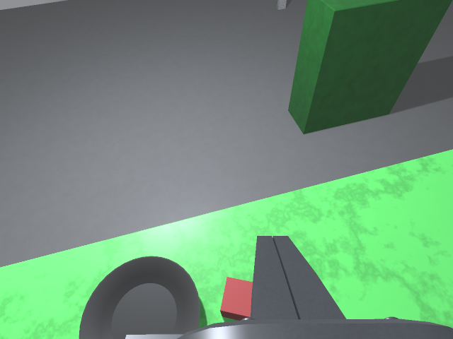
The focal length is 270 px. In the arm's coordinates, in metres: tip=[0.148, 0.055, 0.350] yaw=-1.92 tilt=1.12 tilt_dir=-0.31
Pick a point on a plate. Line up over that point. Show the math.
Plate: at (142, 301)
Spot straight below the gripper: (250, 336)
Error right in the image: about -0.167 m
Error up in the image: about 0.049 m
Image right, in the arm's axes = (cos(yaw), sin(yaw)) = (cos(-1.92), sin(-1.92)) = (-0.342, -0.940)
Image up, in the arm's axes = (-sin(yaw), cos(yaw)) = (0.940, -0.342)
Move = error right * image right + error up * image up = -0.167 * (-0.342, -0.940) + 0.049 * (0.940, -0.342) = (0.103, 0.140) m
New position = tip + move = (0.148, 0.055) + (0.103, 0.140) = (0.251, 0.195) m
Distance to move = sqrt(0.103^2 + 0.140^2) = 0.174 m
Lined up already (within 0.02 m)? 0.174 >= 0.02, so no
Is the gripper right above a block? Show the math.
Block: at (236, 299)
Spot straight below the gripper: (250, 336)
Error right in the image: about -0.019 m
Error up in the image: about 0.040 m
Image right, in the arm's axes = (cos(yaw), sin(yaw)) = (cos(-1.92), sin(-1.92)) = (-0.342, -0.940)
Image up, in the arm's axes = (-sin(yaw), cos(yaw)) = (0.940, -0.342)
Move = error right * image right + error up * image up = -0.019 * (-0.342, -0.940) + 0.040 * (0.940, -0.342) = (0.044, 0.004) m
New position = tip + move = (0.148, 0.055) + (0.044, 0.004) = (0.192, 0.059) m
Distance to move = sqrt(0.044^2 + 0.004^2) = 0.044 m
Lined up (within 0.02 m)? 0.044 >= 0.02, so no
